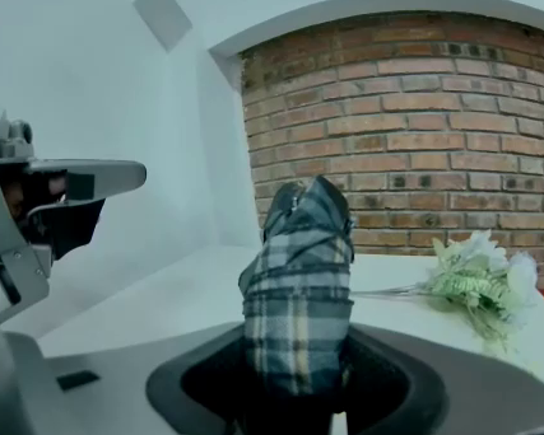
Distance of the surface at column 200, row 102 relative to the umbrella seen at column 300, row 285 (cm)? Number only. 64.7
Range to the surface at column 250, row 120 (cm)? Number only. 68.5
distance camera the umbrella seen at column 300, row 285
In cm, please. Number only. 7.7
